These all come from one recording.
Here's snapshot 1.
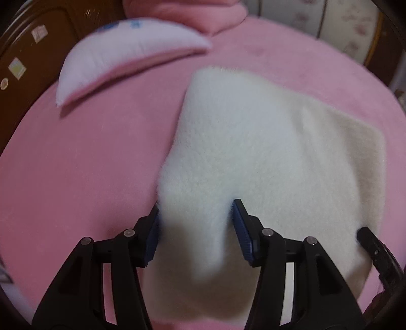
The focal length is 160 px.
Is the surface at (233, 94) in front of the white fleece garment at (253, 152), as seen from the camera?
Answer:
Nope.
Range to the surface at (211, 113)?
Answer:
13.4 centimetres.
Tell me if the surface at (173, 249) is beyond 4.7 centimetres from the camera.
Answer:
Yep.
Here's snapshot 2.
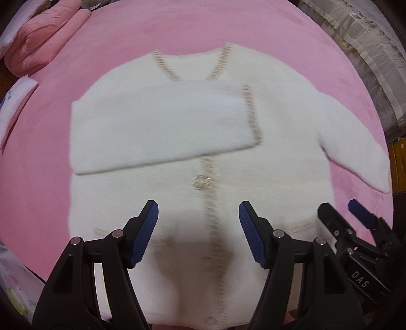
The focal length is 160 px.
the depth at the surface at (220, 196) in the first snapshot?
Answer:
10.7 centimetres.
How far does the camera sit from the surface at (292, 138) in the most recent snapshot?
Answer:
27.7 centimetres.
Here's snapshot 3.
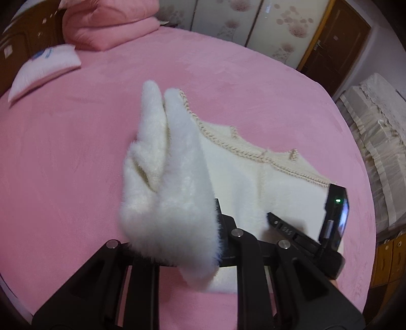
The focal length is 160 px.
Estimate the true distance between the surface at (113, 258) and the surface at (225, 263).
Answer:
5.8 centimetres.
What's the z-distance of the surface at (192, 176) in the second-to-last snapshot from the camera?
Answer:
26.4 centimetres.
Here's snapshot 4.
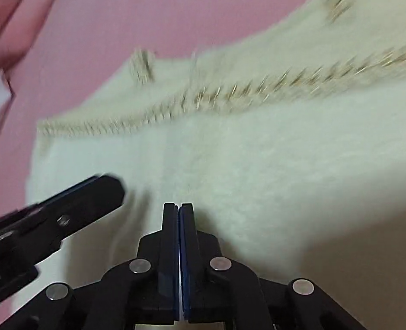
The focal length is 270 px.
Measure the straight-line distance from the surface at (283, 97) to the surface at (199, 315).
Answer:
10.5 centimetres.
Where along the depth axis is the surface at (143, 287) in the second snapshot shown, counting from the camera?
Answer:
21.0 centimetres.
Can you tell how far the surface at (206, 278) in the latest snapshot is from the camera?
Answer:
7.7 centimetres.
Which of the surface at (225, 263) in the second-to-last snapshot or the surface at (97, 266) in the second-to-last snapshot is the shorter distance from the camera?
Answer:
The surface at (97, 266) in the second-to-last snapshot.
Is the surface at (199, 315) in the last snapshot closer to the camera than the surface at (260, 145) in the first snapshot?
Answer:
Yep.
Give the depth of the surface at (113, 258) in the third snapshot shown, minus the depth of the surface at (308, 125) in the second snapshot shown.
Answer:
-22.2 centimetres.
